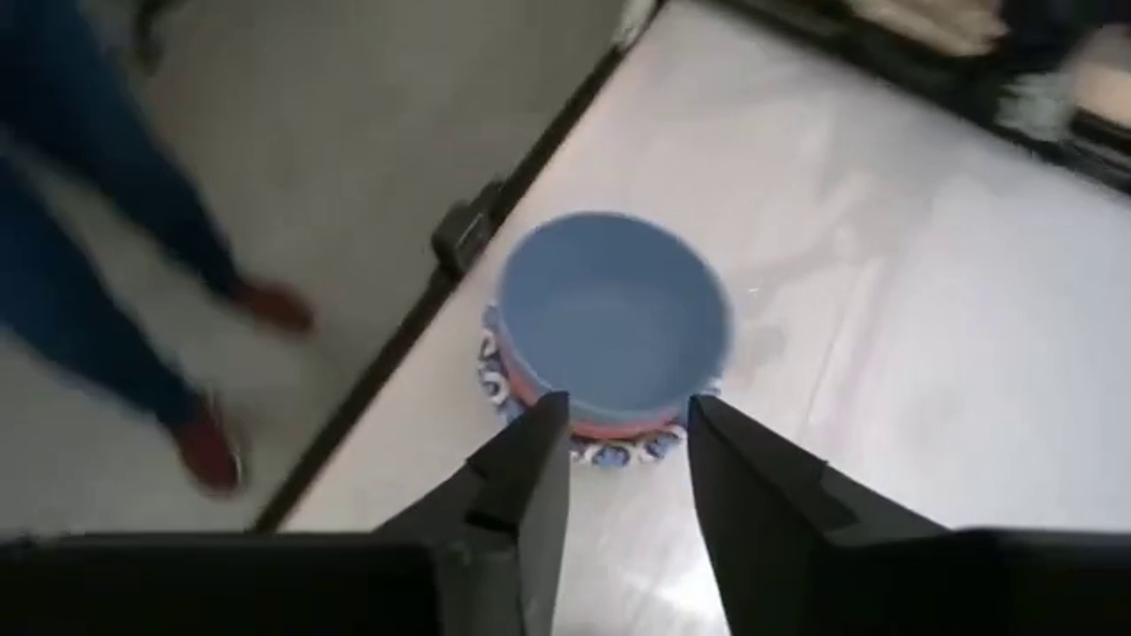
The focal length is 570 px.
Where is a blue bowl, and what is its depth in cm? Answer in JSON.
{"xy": [615, 318], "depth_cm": 39.3}
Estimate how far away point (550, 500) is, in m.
0.076
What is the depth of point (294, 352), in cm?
130.3
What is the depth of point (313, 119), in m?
1.532
